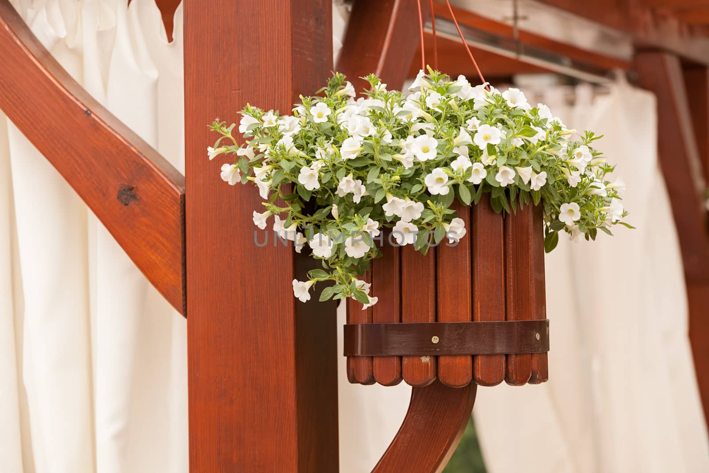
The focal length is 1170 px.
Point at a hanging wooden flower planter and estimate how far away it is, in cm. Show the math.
Position in the image: (457, 308)
Endpoints: (347, 366), (542, 261)
Size in the image = √((542 − 347)² + (366 − 261)²) = 221 px
Real size ≈ 26.3 cm
Depth = focal length × real size / size in the image = 1170 × 26.3 / 221 = 139.2 cm
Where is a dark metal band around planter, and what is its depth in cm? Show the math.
Position in the image: (446, 338)
Endpoints: (344, 340), (547, 336)
Size in the image = √((547 − 344)² + (340 − 336)²) = 203 px
Real size ≈ 23.9 cm
Depth = focal length × real size / size in the image = 1170 × 23.9 / 203 = 137.7 cm
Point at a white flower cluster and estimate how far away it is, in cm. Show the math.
Position in the image: (412, 171)
Endpoints: (222, 177), (610, 166)
Size in the image = √((610 − 222)² + (177 − 166)²) = 388 px
Real size ≈ 45.3 cm
Depth = focal length × real size / size in the image = 1170 × 45.3 / 388 = 136.6 cm
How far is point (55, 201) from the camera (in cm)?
171.4
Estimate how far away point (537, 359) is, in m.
1.405
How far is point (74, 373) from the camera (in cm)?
170.6
